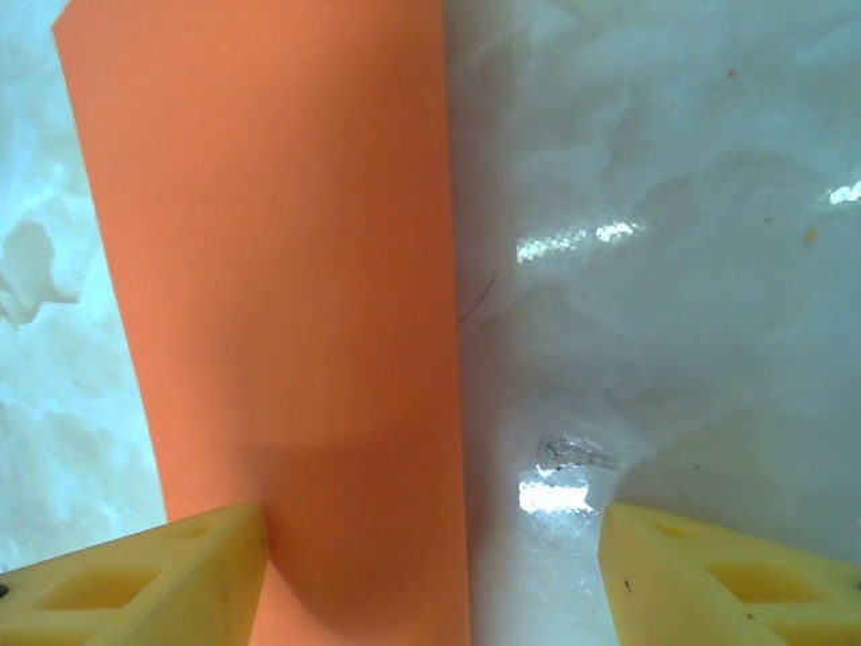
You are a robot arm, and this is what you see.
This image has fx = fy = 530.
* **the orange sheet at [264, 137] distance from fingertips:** 2.9 in
